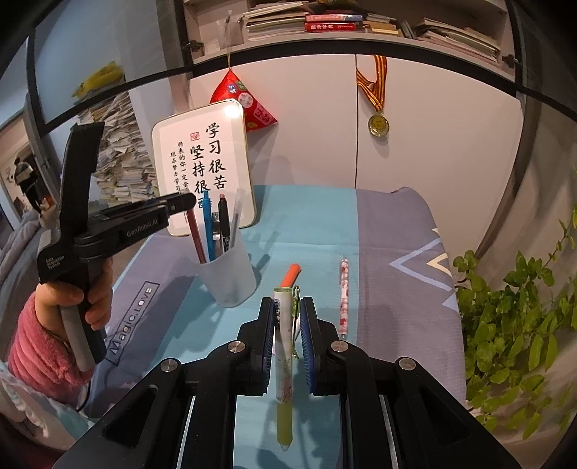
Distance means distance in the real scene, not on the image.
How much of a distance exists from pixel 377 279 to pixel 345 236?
3.85 inches

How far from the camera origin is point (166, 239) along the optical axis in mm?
411

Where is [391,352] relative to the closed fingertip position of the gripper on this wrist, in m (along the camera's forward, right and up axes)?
(0.089, 0.121, -0.088)

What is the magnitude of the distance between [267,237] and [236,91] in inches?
16.07

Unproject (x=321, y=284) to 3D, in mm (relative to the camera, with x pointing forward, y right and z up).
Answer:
(302, 48, -53)

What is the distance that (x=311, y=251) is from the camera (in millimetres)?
349

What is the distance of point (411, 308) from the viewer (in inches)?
9.97

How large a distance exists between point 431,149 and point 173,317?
715mm

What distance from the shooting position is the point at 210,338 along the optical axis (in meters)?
0.259

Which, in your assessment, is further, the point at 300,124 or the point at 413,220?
the point at 300,124

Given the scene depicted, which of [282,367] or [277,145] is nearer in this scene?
[282,367]

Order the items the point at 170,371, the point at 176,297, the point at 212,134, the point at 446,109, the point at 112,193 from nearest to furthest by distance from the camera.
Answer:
the point at 170,371, the point at 176,297, the point at 212,134, the point at 446,109, the point at 112,193

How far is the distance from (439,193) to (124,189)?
160.2cm

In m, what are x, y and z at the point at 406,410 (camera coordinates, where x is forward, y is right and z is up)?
(0.046, 0.036, -0.049)

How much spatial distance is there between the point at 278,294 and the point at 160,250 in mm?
368

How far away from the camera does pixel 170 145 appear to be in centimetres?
35.2

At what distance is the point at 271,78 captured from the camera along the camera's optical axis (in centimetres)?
48.2

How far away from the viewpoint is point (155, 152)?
0.356m

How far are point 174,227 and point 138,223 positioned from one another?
11.64 inches

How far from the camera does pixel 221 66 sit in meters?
0.493

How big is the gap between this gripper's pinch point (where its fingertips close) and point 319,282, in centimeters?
18.1

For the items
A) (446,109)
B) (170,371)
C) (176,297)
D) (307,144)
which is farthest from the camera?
(307,144)

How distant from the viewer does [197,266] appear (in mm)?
232

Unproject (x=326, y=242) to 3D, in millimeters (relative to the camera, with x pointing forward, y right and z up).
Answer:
(358, 65, 6)

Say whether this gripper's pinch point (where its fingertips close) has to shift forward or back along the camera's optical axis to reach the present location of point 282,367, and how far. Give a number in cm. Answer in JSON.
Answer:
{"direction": "back", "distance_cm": 1.9}

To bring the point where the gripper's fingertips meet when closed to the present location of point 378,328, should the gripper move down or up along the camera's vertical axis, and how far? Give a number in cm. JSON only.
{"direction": "down", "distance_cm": 6.5}

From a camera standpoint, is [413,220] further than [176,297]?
Yes
